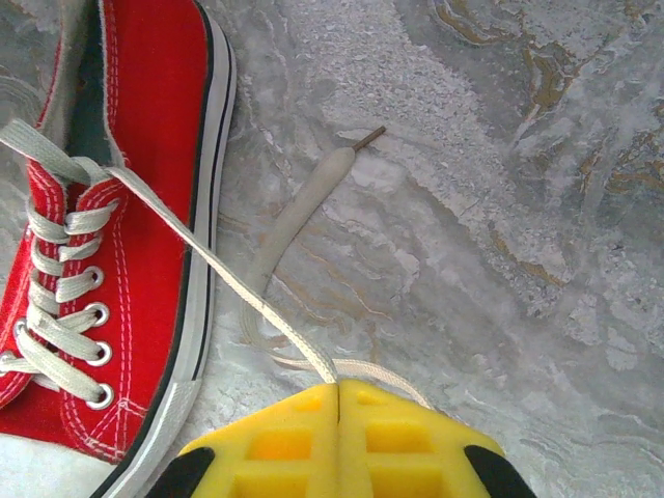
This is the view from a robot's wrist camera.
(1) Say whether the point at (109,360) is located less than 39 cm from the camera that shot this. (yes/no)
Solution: Yes.
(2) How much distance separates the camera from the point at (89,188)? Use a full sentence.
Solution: The point at (89,188) is at a depth of 14.2 cm.
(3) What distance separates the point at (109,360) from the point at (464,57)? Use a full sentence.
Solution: Measured point to point, the point at (109,360) and the point at (464,57) are 20.3 cm apart.
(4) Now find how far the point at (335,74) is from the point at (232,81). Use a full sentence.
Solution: The point at (232,81) and the point at (335,74) are 5.0 cm apart.
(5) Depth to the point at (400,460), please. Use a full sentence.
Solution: By my estimate, the point at (400,460) is 6.1 cm from the camera.
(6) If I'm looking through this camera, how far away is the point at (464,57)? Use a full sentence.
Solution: The point at (464,57) lies at roughly 18.7 cm from the camera.
